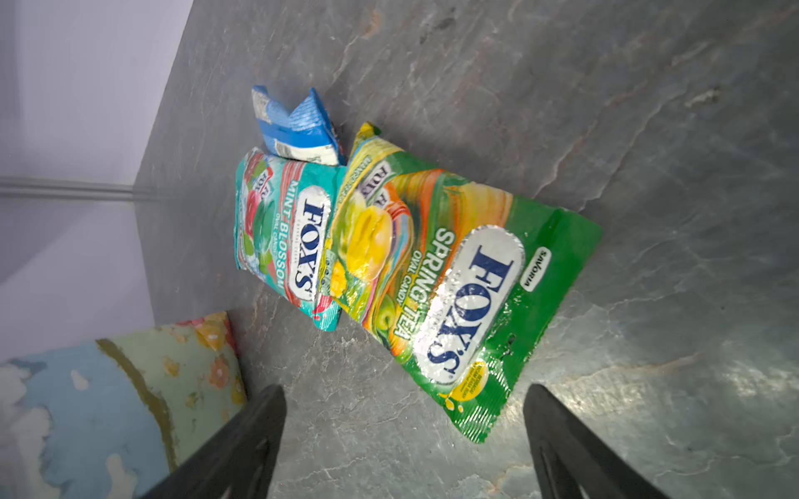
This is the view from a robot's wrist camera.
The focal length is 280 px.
Question: I need the offset from my fingertips to the blue packet at x=299, y=126 along my own left/right, up/down and forward/back axes.
A. right: 8.3 centimetres; up: 6.6 centimetres; forward: 17.2 centimetres
B. left: 8.3 centimetres; up: 6.6 centimetres; forward: 17.2 centimetres
C. left: 8.3 centimetres; down: 6.6 centimetres; forward: 17.2 centimetres
D. right: 8.3 centimetres; down: 6.6 centimetres; forward: 17.2 centimetres
Answer: B

Question: For alignment with the green packet at x=453, y=302, is a rightward move of the end effector required?
A. No
B. Yes
Answer: B

Question: how far left-right is the teal packet at x=286, y=233 relative to the hand
A. left: 10.6 centimetres
B. right: 10.6 centimetres
Answer: A

Question: Measured only along the gripper's pointing direction, how far away from the fingertips is the teal packet at x=286, y=233?
A. 16.6 centimetres
B. 8.4 centimetres
Answer: A

Question: How much does the wrist need to advance for the fingertips to be even with the green packet at x=453, y=302?
A. 13.8 centimetres
B. 6.6 centimetres
Answer: B

